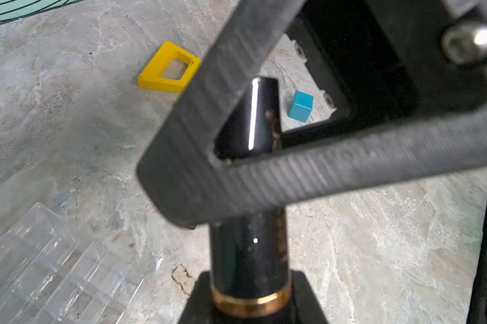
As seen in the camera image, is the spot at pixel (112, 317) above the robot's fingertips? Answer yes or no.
no
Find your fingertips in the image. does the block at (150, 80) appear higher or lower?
higher
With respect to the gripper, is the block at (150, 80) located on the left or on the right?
left
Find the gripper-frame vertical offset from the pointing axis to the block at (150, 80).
5.8cm down
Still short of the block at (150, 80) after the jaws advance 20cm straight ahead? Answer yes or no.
yes
